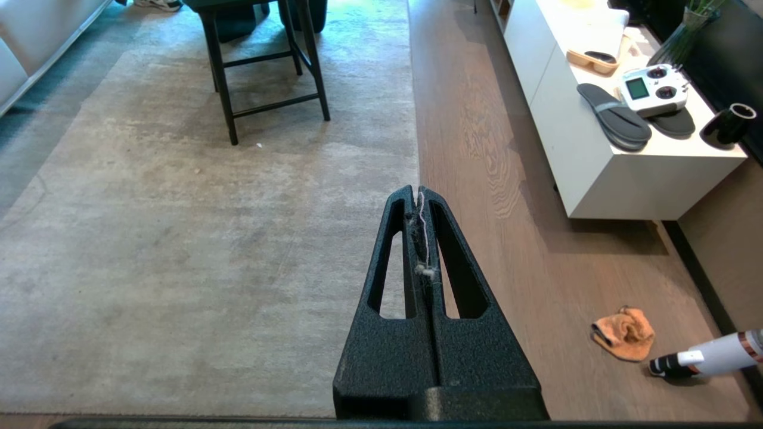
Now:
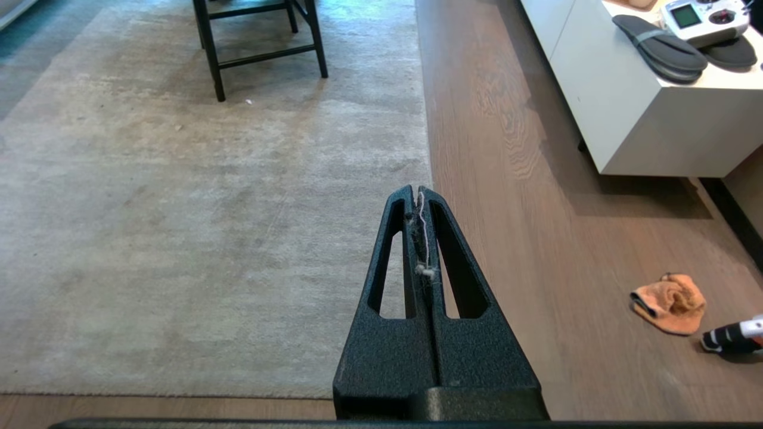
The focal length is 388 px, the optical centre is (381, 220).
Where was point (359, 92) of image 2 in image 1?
[358, 135]
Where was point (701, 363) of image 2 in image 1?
[647, 385]
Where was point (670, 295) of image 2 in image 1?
[624, 327]
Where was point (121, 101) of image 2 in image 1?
[145, 145]
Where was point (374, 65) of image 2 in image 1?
[371, 107]
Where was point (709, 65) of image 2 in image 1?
[654, 135]
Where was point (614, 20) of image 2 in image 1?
[578, 89]
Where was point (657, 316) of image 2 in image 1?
[612, 345]
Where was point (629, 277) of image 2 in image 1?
[591, 310]
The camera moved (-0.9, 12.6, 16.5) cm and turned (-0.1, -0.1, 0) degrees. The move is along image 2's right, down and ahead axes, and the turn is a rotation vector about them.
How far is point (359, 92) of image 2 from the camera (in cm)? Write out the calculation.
Match in image 1: (358, 135)
Lens distortion: small
With the camera's turn undone = (358, 135) rotated by (0.1, 0.1, 0) degrees = (359, 134)
Parallax in y = 134 − 92 = 42 px
Pixels from centre = 134 − 220 = -86 px
Depth = (focal length × move down − pixels from centre × move ahead) ÷ parallax = (388 × 12.6 − (-86) × 16.5) ÷ 42 = (4888.8 − (-1419)) ÷ 42 = 6307.8 ÷ 42 = 150.2 cm
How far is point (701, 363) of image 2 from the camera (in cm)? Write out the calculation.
Match in image 1: (647, 385)
Lens distortion: small
With the camera's turn undone = (647, 385) rotated by (0.1, 0.1, 0) degrees = (648, 384)
Parallax in x = 648 − 701 = -53 px
Pixels from centre = 648 − 381 = 267 px
Depth = (focal length × move right − pixels from centre × move ahead) ÷ parallax = (388 × (-0.9) − 267 × 16.5) ÷ (-53) = (-349.2 − 4405.5) ÷ (-53) = -4754.7 ÷ (-53) = 89.7 cm
